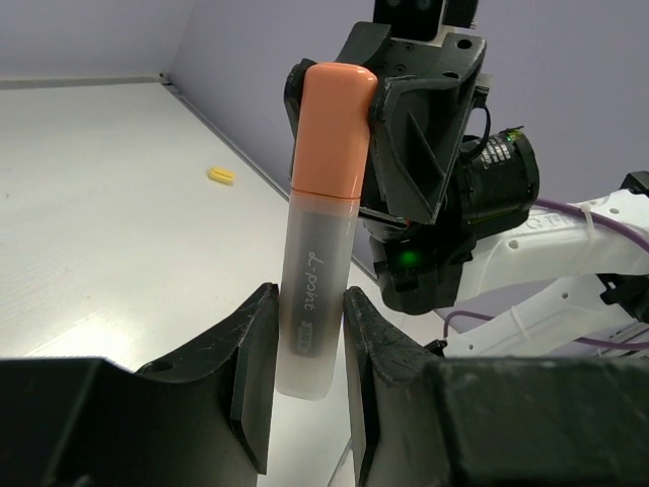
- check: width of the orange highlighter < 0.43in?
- no
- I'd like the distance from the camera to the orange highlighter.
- Roughly 5.0in from the viewpoint.
